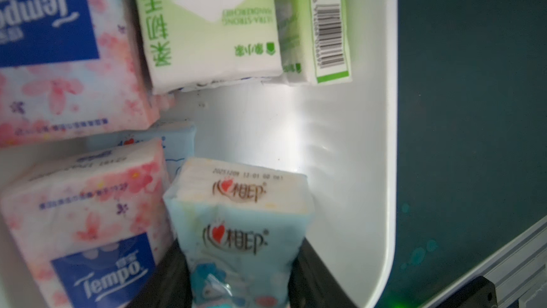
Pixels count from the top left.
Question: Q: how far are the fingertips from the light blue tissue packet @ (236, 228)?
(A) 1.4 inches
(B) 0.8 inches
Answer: A

